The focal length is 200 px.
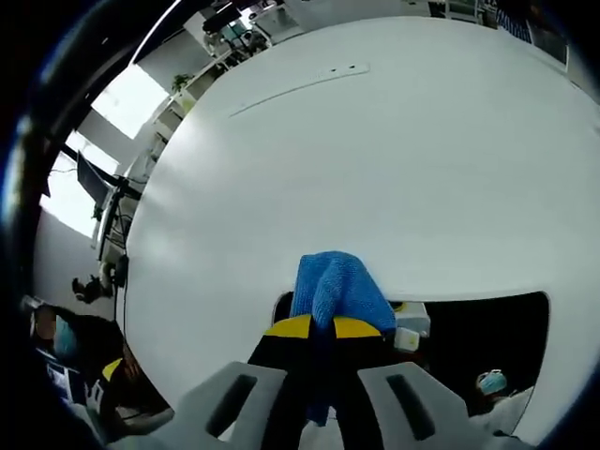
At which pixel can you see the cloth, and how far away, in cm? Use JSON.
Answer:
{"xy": [336, 286], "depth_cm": 11.4}

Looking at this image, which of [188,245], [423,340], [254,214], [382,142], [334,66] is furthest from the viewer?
[334,66]

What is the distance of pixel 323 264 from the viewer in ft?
0.384

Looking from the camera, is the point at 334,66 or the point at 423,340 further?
the point at 334,66

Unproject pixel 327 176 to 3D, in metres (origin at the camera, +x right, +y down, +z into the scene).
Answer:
(0.017, -0.048, 0.179)

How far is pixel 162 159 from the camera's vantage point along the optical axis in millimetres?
547

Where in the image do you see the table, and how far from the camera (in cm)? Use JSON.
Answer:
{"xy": [375, 158], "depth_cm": 16.6}

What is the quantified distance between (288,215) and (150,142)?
5.062m

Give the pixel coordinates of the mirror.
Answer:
[487, 328]

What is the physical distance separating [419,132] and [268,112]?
230 millimetres

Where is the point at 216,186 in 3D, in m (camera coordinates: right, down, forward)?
(-0.131, -0.059, 0.250)

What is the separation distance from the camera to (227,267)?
0.620 ft

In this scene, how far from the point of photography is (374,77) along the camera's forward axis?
215 millimetres

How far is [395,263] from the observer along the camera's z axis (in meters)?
0.129

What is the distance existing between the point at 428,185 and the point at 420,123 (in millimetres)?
79

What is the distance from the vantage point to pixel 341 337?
3.26 inches

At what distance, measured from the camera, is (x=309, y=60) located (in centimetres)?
31.6

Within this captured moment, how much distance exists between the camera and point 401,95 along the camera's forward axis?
0.183 meters

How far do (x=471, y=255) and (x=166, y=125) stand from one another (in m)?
5.008

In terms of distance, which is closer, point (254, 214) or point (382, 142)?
point (382, 142)
